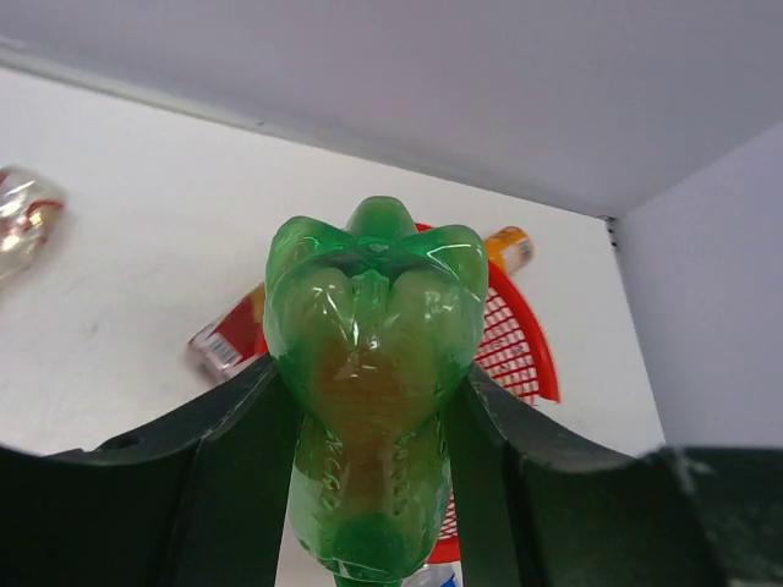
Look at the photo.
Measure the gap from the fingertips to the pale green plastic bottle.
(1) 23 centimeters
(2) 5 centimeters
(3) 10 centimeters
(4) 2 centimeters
(2) 5 centimeters
